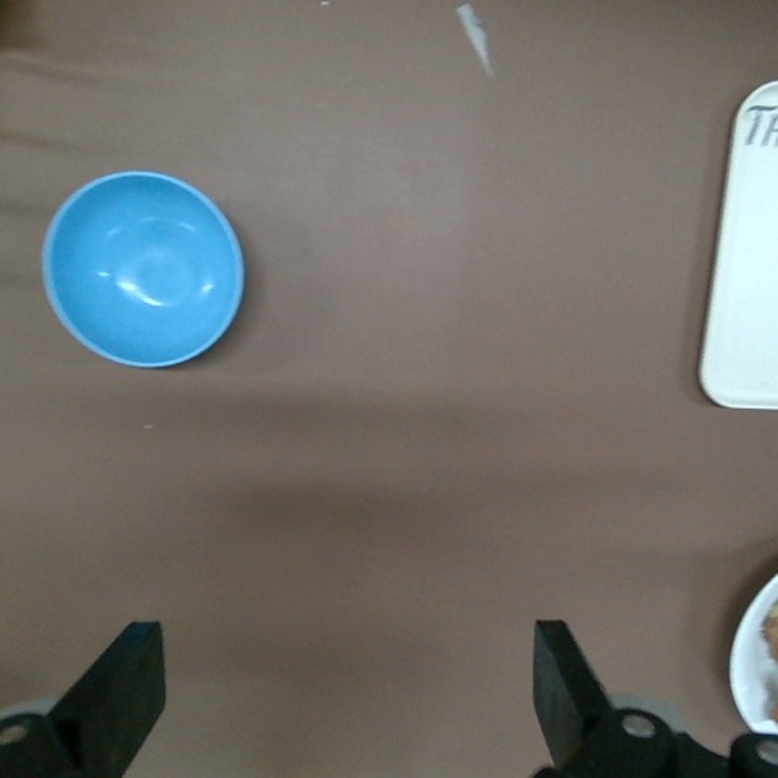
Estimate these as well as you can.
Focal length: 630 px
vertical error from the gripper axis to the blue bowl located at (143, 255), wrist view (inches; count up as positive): 5.6
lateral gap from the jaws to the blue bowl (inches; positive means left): 7.0
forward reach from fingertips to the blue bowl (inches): 12.6
